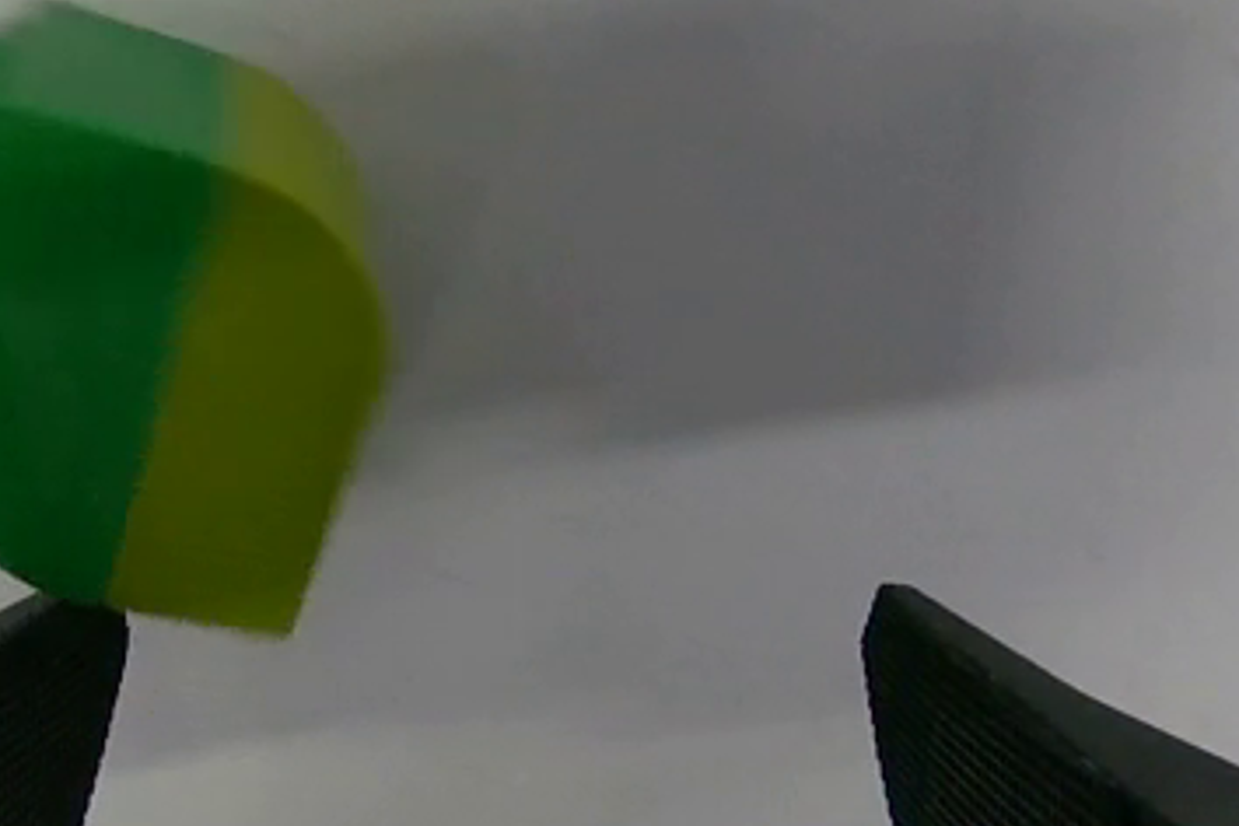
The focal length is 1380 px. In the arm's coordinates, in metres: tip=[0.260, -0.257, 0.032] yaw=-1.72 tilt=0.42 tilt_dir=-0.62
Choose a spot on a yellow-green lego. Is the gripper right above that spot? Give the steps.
Yellow-green lego: pixel (145, 306)
Where the gripper would land: (457, 489)
Gap right in the image ≈ -0.030 m
Gap up in the image ≈ 0.042 m
Image right, in the arm's axes = (cos(yaw), sin(yaw)) = (cos(-1.72), sin(-1.72)) = (-0.149, -0.989)
Image up, in the arm's axes = (-sin(yaw), cos(yaw)) = (0.989, -0.149)
Move = gap right × image right + gap up × image up = -0.030 × (-0.149, -0.989) + 0.042 × (0.989, -0.149) = (0.046, 0.023) m
Goal = tip + move = (0.260, -0.257) + (0.046, 0.023) = (0.306, -0.234) m
Distance to move = √(0.046² + 0.023²) = 0.051 m
Lined up (within 0.02 m)? 0.051 ≥ 0.02, so no
